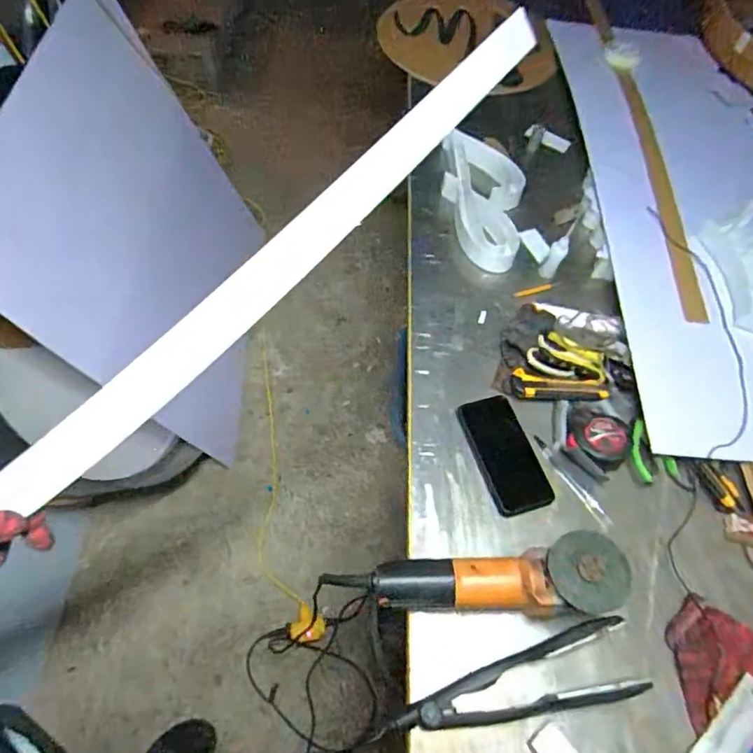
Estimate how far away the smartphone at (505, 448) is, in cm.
74.8
